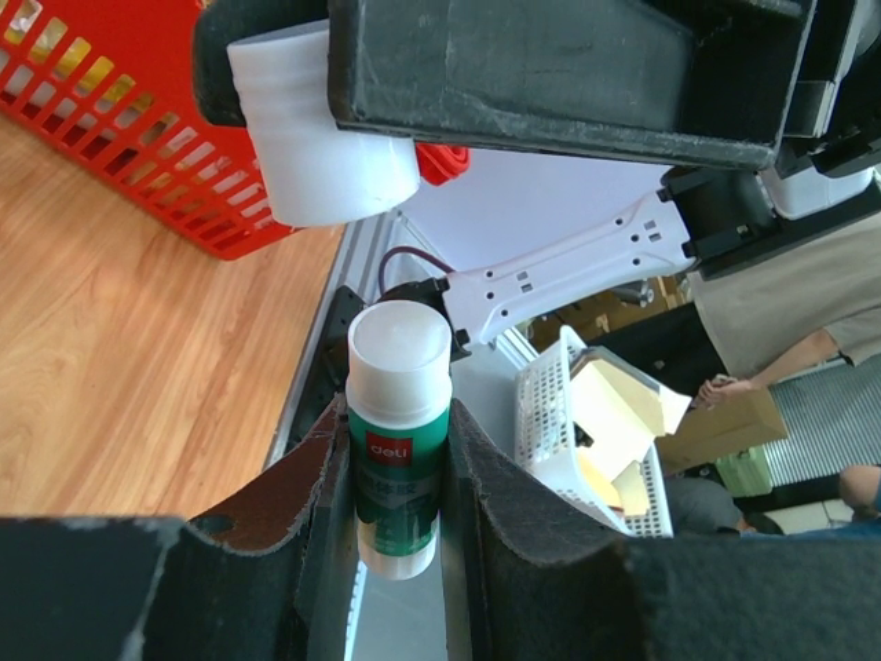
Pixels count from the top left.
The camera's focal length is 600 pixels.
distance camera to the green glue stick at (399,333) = 10 cm
